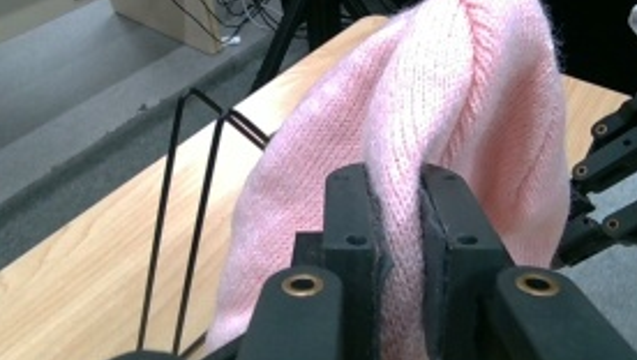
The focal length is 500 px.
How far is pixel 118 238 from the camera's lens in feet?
1.300

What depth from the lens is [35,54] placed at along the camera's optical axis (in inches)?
68.25

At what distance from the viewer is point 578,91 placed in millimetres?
489

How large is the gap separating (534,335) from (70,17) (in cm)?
218.9

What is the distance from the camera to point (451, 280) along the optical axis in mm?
78

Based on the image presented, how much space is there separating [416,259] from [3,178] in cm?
147.9

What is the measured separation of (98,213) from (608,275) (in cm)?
39.1

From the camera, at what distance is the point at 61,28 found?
1854mm

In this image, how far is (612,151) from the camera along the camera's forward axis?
0.229 m

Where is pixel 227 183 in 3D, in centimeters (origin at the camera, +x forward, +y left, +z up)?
(43.1, 7.7, -0.3)

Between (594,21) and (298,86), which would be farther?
(594,21)

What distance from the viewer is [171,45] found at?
1736mm

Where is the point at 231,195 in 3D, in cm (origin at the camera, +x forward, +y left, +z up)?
(42.1, 7.2, -1.2)

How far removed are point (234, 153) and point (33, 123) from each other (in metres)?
1.264

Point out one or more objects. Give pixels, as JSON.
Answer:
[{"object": "knit fabric", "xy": [451, 118]}]

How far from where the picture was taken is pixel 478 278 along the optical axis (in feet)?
0.253

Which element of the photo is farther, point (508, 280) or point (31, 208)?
point (31, 208)

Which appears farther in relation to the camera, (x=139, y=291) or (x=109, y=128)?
(x=109, y=128)
